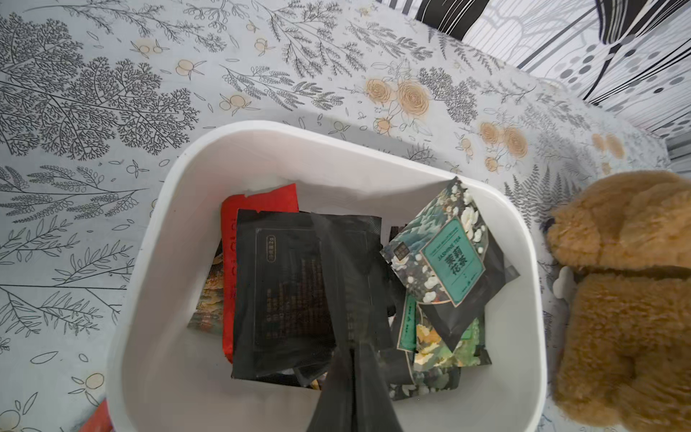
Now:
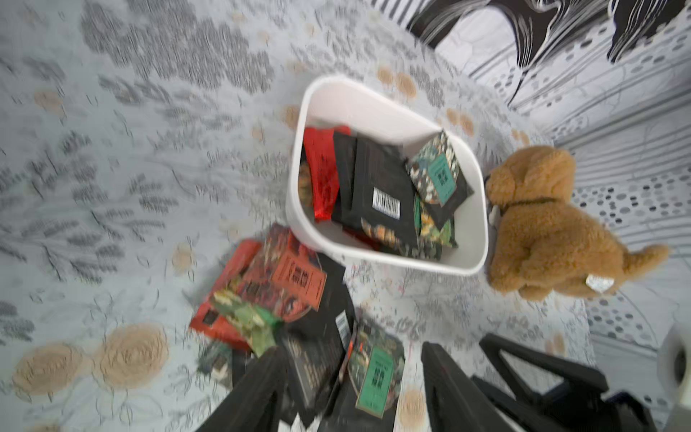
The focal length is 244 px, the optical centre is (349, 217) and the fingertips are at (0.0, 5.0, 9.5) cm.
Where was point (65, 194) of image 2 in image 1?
out of view
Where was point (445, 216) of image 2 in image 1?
[465, 319]
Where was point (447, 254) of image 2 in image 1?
[471, 378]
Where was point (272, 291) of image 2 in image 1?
out of view
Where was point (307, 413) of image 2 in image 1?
out of view
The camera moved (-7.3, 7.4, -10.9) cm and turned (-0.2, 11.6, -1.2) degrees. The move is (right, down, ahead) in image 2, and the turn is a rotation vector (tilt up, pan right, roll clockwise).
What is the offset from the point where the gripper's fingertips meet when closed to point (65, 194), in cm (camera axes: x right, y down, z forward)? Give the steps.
Same point in image 1: out of view, so can't triangulate
Estimated depth ≈ 17.2 cm
Right of the camera ≈ -20.2 cm
Down from the camera ≈ -1.5 cm
From the fingertips = (right, down, depth) − fingertips = (-20.2, -1.5, 17.2) − (0.0, 5.0, 9.5) = (-20.2, -6.5, 7.7) cm
Is that point where the fingertips would close? no
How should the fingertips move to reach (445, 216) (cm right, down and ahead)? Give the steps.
Same point in image 1: (465, 319)
Lens distortion: small
Without the rotation = (465, 319) rotated by (0.2, -11.6, 1.2) degrees = (407, 313)
Shift in y = 313 − 216 = 97 px
Pixels from centre = 313 − 217 = 96 px
Depth = (focal length × move down − pixels from centre × move ahead) ÷ shift = (244 × 7.4 − 96 × (-10.9)) ÷ 97 = (1805.6 − (-1046.4)) ÷ 97 = 2852 ÷ 97 = 29.4 cm
Right of the camera = (x − centre x) × depth ÷ focal length = (445 − 349) × 29.4 ÷ 244 = 11.6 cm
Down from the camera = (y − centre y) × depth ÷ focal length = (216 − 217) × 29.4 ÷ 244 = -0.1 cm
From the fingertips = (right, down, depth) − fingertips = (11.6, -0.1, 29.4) − (0.0, 5.0, 9.5) = (11.6, -5.1, 19.9) cm
Is that point where the fingertips would close? no
